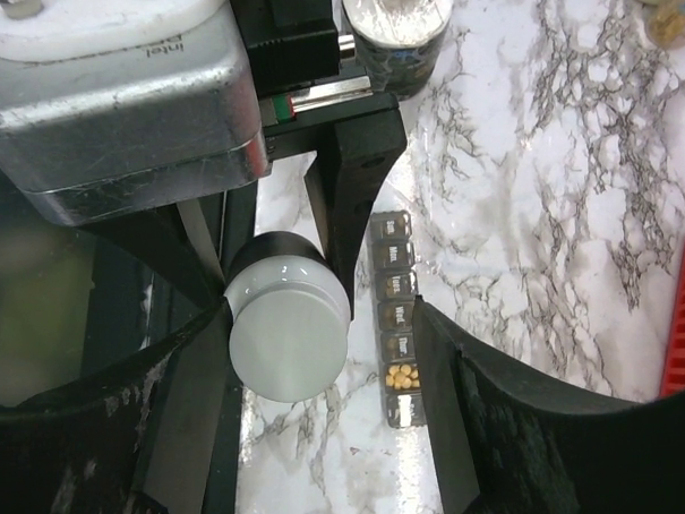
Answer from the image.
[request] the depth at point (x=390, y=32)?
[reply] Approximately 372 millimeters
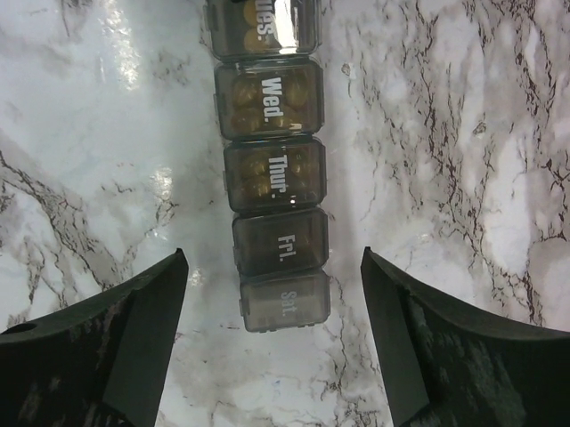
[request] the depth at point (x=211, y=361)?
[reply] Approximately 189 millimeters
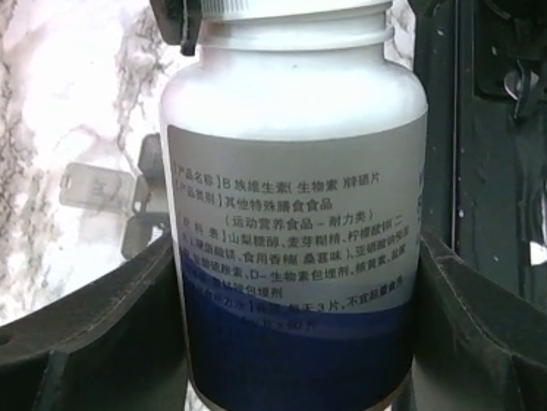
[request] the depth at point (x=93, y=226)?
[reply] Approximately 377 millimeters
